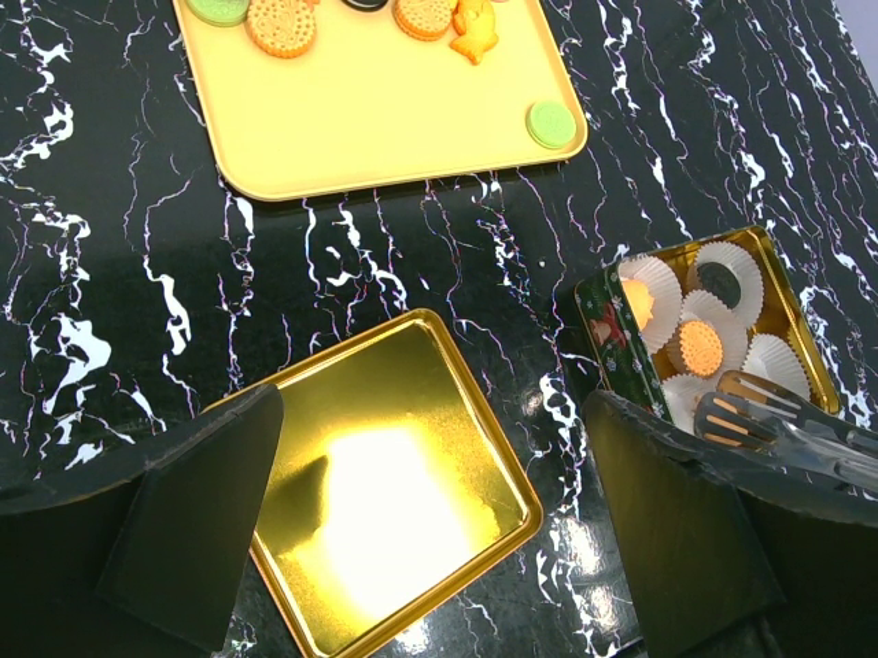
**Turned upside down, would this picture show the orange cookie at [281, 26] on the gripper's right?**
yes

**To nudge the orange cookie with the gripper, which way should the gripper head, right or left, from the camera's view?**
left

